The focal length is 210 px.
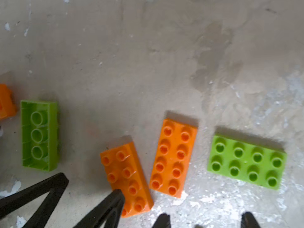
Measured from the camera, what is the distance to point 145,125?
0.209 metres

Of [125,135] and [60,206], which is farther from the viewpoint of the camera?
[60,206]

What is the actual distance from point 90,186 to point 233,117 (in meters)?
0.163

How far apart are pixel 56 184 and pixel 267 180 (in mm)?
189

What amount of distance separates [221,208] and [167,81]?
0.122m

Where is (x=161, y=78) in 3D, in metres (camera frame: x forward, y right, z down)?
(0.197, 0.011, -0.031)

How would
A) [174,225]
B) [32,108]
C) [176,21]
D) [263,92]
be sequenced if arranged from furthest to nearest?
[32,108], [174,225], [176,21], [263,92]

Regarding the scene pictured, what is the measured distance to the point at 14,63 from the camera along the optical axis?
0.256 meters

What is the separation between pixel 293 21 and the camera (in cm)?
14.7

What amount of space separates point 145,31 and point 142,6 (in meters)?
0.020

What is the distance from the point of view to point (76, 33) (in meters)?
0.224

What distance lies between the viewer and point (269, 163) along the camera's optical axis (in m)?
0.159

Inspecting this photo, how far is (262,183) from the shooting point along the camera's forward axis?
0.165 m

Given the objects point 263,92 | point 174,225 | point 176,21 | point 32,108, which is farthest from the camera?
point 32,108

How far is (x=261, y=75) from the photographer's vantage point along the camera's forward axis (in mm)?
162

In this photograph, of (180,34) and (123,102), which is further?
(123,102)

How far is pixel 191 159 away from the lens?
196 millimetres

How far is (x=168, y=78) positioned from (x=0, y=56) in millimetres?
182

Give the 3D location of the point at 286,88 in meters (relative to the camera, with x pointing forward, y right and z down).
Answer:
(0.156, 0.113, -0.020)

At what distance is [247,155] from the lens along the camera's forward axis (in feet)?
0.546

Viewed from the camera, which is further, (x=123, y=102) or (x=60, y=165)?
(x=60, y=165)

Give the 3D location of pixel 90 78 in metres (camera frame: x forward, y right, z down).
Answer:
(0.225, -0.056, -0.033)

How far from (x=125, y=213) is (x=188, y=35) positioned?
167mm
